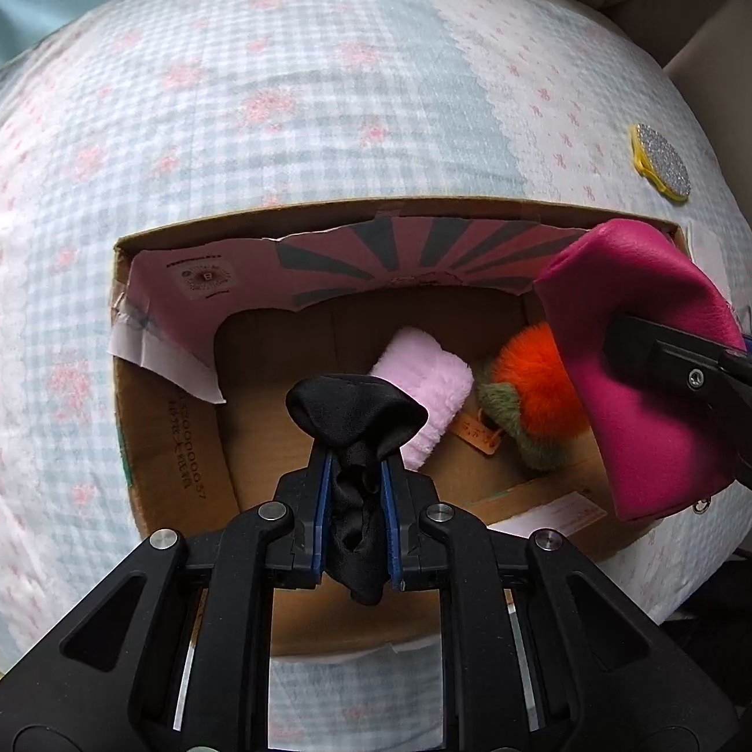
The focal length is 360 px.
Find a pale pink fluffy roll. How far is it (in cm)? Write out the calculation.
Location: (429, 382)
Edge pixels: (371, 369), (450, 423)
Apparent span = sqrt((450 - 371)^2 + (423 - 369)^2) = 96 px
Physical span ≈ 5.1 cm
Depth = focal length * physical span / apparent span = 360 * 5.1 / 96 = 19.1 cm
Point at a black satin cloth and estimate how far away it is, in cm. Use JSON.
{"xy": [357, 423], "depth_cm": 10.0}
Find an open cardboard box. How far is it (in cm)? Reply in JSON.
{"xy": [172, 457], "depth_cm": 13.5}
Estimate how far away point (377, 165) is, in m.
0.235
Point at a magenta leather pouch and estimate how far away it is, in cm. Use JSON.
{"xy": [636, 434], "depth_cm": 8.0}
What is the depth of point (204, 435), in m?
0.171
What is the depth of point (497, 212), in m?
0.139
